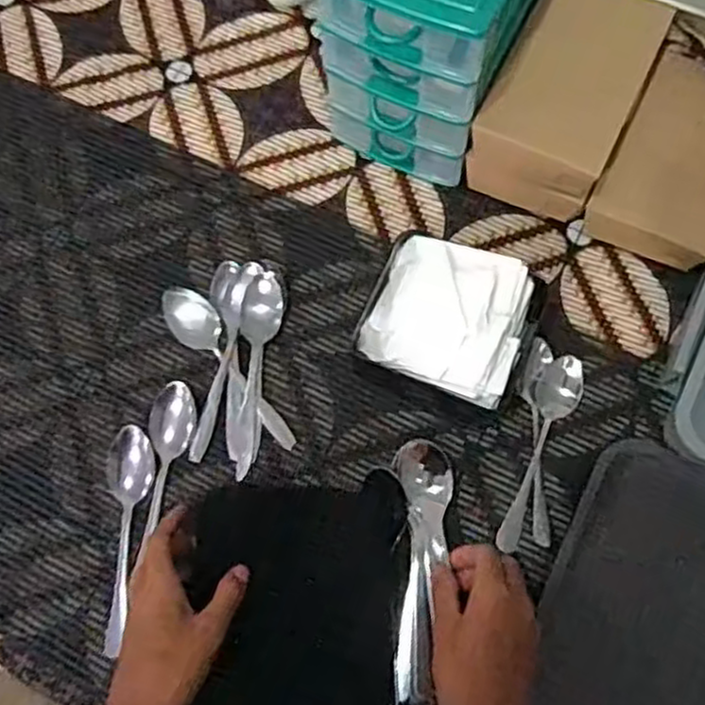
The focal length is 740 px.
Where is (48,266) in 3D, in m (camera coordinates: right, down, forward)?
(-0.277, -0.079, 0.672)

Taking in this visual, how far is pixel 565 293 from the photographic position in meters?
0.648

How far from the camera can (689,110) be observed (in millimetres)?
650

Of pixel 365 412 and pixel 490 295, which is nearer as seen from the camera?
pixel 490 295

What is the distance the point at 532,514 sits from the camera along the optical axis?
58.7 cm

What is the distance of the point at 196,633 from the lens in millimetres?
488

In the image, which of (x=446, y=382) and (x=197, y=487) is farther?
(x=197, y=487)

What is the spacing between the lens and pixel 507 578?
0.521 m

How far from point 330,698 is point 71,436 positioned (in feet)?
0.973

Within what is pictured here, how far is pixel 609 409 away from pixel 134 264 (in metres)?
0.435

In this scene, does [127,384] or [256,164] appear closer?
[127,384]

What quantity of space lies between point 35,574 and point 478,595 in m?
0.347

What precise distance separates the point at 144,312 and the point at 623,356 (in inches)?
16.48

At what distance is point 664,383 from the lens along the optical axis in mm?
607

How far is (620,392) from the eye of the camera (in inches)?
24.40

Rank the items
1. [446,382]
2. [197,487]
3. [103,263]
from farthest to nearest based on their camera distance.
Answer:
1. [103,263]
2. [197,487]
3. [446,382]

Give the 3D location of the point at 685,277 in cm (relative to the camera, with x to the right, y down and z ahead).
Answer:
(28.8, -6.5, 63.8)

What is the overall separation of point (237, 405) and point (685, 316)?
387 millimetres

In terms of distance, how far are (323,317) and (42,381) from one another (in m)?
0.247

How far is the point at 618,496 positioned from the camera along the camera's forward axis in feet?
1.916

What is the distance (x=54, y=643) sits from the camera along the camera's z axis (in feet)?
1.844

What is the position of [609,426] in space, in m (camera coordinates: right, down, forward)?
(0.212, 0.061, 0.609)

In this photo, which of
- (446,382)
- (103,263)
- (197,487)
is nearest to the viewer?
(446,382)
